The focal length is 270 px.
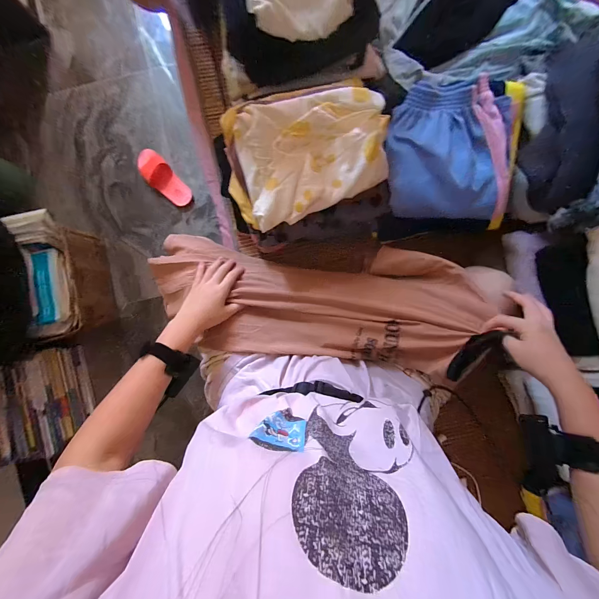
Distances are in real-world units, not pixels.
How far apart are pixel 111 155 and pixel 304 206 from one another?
3.140 ft

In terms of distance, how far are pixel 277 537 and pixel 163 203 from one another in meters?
1.070

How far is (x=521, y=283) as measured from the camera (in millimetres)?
505

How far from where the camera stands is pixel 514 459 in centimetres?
58.0

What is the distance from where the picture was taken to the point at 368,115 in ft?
1.320

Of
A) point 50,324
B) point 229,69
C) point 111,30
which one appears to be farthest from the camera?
point 111,30

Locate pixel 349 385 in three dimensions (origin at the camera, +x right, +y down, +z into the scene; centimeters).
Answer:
(7.7, 13.3, 42.0)

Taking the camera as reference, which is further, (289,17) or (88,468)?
(289,17)

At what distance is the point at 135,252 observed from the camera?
98.3cm

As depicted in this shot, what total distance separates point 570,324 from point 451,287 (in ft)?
0.648

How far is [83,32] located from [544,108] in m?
1.496

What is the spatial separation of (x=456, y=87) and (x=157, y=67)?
101.2 cm

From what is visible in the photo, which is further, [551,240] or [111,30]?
[111,30]

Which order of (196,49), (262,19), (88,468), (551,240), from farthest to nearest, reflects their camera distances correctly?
1. (196,49)
2. (551,240)
3. (262,19)
4. (88,468)

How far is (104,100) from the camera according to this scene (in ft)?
3.188

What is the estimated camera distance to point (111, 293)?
95.9 centimetres

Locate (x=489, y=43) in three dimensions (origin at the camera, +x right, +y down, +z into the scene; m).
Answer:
(0.384, -0.518, 0.544)

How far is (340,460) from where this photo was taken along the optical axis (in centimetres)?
24.3

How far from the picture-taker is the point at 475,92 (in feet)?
1.488

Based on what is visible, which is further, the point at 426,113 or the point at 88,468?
the point at 426,113

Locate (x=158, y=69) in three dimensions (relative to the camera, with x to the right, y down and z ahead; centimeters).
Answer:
(-49.3, -80.4, 94.3)

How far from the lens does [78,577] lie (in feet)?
0.565

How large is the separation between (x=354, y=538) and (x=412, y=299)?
0.402 m
